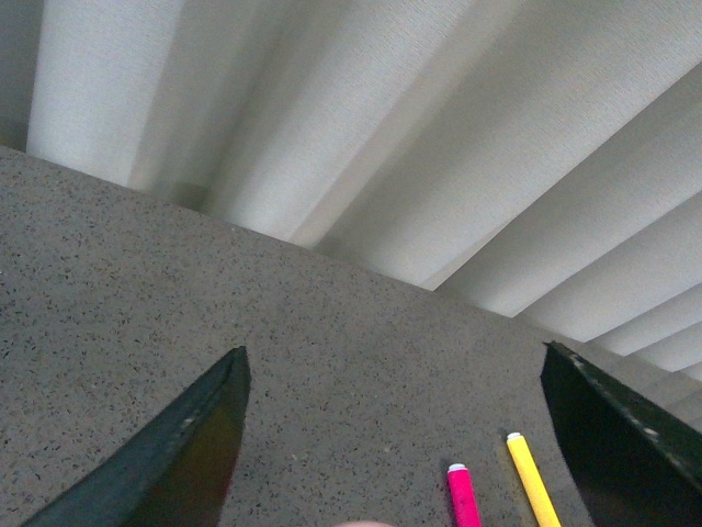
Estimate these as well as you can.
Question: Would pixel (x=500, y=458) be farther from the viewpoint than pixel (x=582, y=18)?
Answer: Yes.

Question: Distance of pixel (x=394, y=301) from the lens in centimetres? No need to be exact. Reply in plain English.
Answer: Close to 43 cm.

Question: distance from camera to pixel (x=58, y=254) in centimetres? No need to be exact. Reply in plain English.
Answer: The camera is 26 cm from pixel (x=58, y=254).

